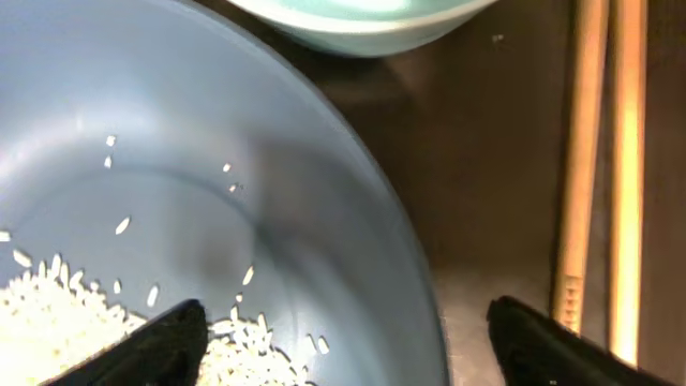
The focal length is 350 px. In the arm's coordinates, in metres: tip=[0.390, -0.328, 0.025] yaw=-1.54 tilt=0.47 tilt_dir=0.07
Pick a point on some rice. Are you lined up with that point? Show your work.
Rice: pixel (64, 311)
Where the gripper would land: (344, 293)
Gap right in the image ≈ -0.100 m
Gap up in the image ≈ -0.008 m
Image right, in the arm's axes = (cos(yaw), sin(yaw)) = (cos(-1.54), sin(-1.54)) = (0.031, -1.000)
Image up, in the arm's axes = (-sin(yaw), cos(yaw)) = (1.000, 0.031)
Move = gap right × image right + gap up × image up = -0.100 × (0.031, -1.000) + (-0.008) × (1.000, 0.031) = (-0.011, 0.100) m
New position = tip + move = (0.390, -0.328) + (-0.011, 0.100) = (0.379, -0.228) m
Length of the move = √((-0.011)² + 0.100²) = 0.101 m
Lined up (within 0.02 m)? 0.101 ≥ 0.02, so no
